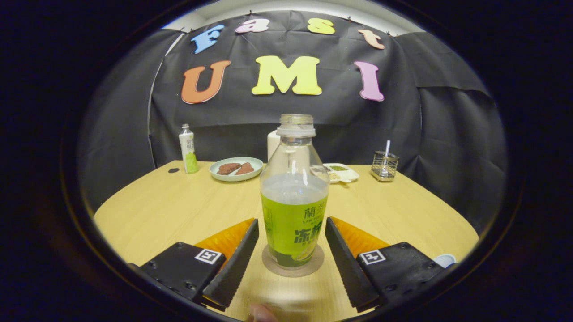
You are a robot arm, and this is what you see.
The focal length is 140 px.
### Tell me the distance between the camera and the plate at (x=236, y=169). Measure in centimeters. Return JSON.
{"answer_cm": 51.8}

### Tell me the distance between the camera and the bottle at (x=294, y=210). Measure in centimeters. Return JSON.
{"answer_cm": 10.8}

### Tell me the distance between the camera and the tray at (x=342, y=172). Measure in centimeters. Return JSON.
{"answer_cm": 48.4}

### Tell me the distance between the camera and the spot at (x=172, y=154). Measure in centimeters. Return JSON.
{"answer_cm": 63.3}

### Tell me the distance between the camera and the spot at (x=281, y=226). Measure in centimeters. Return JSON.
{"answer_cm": 11.7}

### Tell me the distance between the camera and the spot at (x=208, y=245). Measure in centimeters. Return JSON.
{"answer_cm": 7.9}

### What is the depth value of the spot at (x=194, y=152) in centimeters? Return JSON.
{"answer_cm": 46.9}

